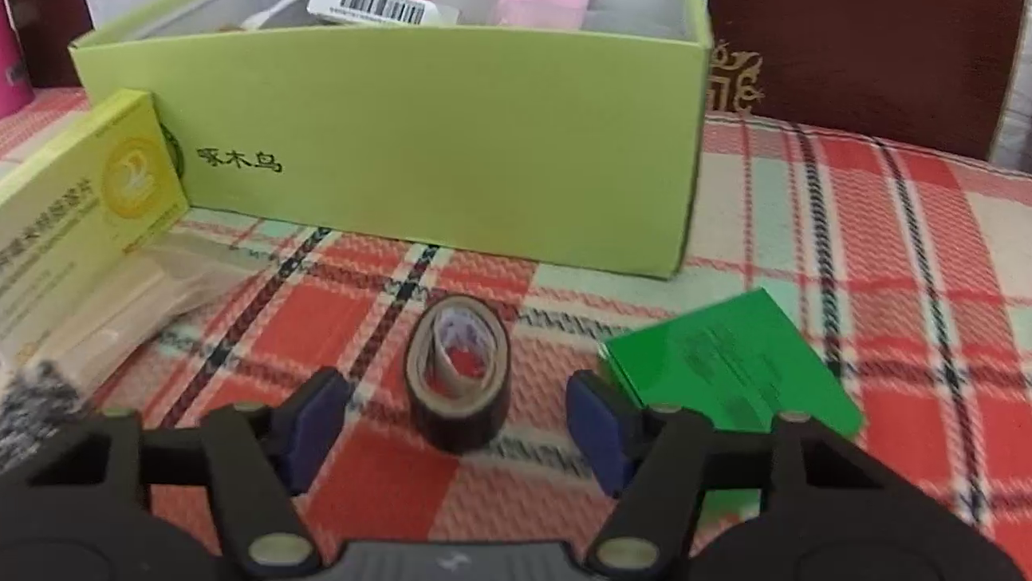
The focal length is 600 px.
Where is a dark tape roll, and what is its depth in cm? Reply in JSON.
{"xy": [462, 377], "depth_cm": 13.6}
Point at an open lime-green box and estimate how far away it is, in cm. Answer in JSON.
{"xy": [420, 117], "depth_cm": 19.6}
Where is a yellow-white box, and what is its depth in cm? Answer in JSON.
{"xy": [53, 213], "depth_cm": 19.5}
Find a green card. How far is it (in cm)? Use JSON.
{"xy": [731, 365], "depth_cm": 15.3}
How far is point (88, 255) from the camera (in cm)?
21.5
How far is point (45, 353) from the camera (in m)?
0.182
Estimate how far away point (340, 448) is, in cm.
16.4
